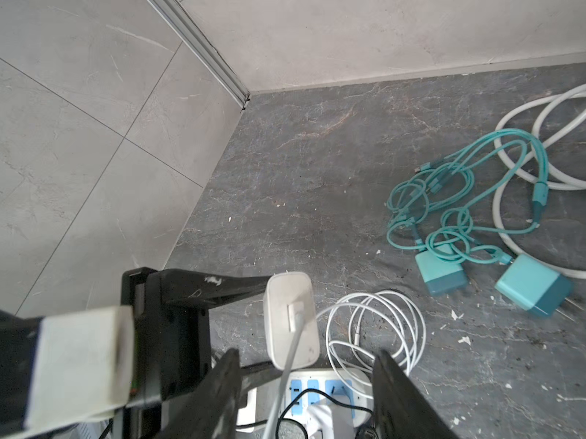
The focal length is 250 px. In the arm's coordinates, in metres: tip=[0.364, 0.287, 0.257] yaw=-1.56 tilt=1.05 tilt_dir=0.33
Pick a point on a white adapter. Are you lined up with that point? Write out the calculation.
White adapter: at (289, 300)
Where the gripper would land if lowered straight down: (407, 360)
Offset right in the picture ≈ -0.025 m
Offset up in the picture ≈ 0.027 m
Picture right, in the arm's axes = (cos(yaw), sin(yaw)) = (cos(-1.56), sin(-1.56)) = (0.011, -1.000)
Picture up, in the arm's axes = (-sin(yaw), cos(yaw)) = (1.000, 0.011)
Move = offset right × picture right + offset up × picture up = -0.025 × (0.011, -1.000) + 0.027 × (1.000, 0.011) = (0.027, 0.025) m
Target = tip + move = (0.364, 0.287) + (0.027, 0.025) = (0.391, 0.312) m
Distance to move = √(0.027² + 0.025²) = 0.037 m
Lined up (within 0.02 m)? 0.037 ≥ 0.02, so no
